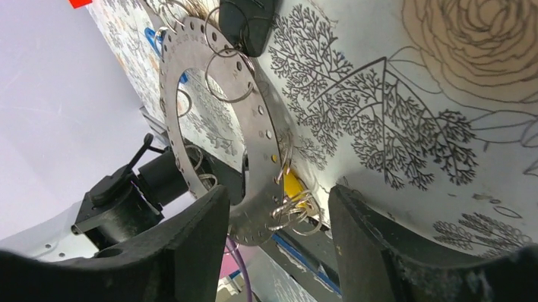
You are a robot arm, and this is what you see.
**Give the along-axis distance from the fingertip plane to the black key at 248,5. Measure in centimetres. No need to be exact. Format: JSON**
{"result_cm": 4}

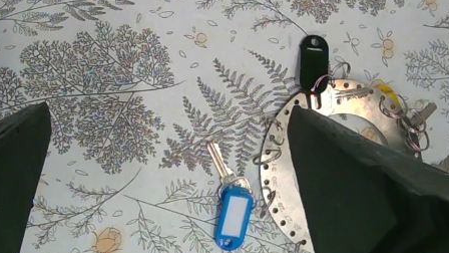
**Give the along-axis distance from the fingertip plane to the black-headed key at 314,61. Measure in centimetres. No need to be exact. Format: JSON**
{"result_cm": 14}

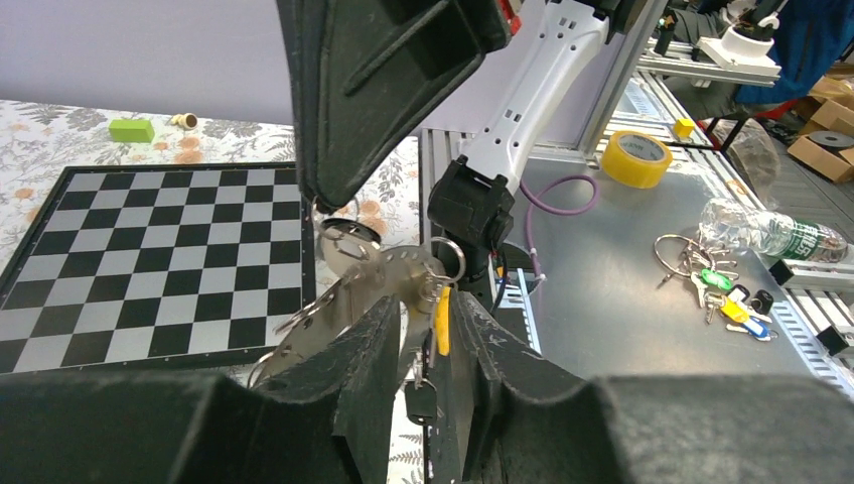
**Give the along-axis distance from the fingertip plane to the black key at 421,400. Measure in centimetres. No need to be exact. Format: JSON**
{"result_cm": 8}

